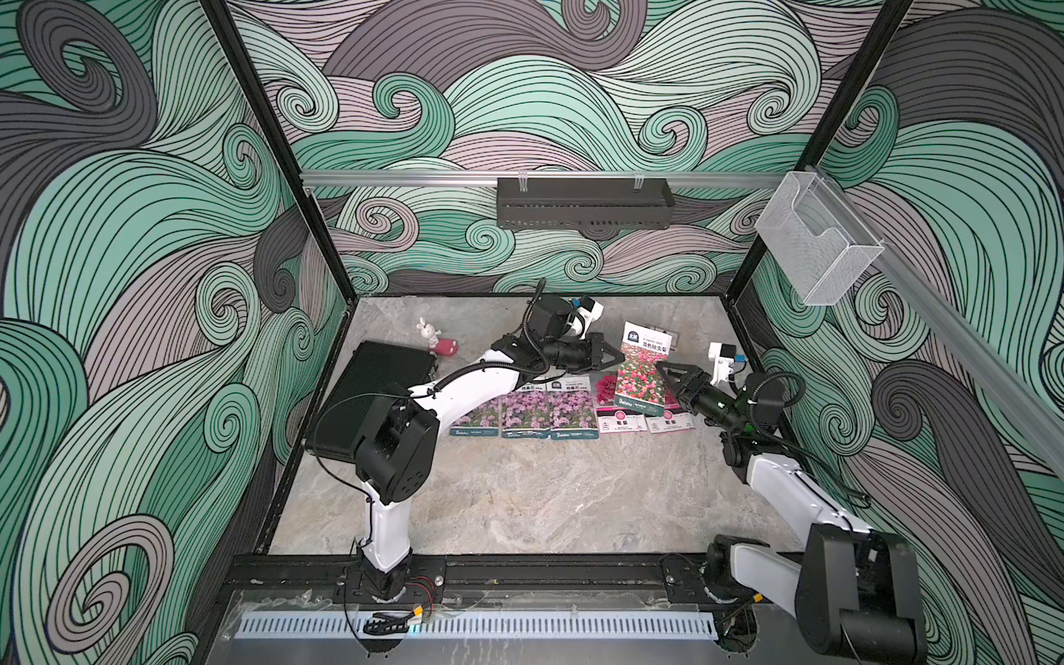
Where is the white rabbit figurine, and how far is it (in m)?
(428, 330), 1.047 m
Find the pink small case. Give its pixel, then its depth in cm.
(444, 346), 110.2 cm
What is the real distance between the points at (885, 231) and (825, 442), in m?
0.462
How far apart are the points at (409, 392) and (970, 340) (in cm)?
81.2
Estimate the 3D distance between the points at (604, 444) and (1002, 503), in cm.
61.2
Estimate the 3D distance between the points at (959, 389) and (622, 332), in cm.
52.4
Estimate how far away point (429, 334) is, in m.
1.052
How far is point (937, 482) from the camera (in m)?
0.663
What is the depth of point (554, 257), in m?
1.185
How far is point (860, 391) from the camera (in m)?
0.816
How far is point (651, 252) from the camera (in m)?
1.168
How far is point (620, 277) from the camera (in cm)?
123.7
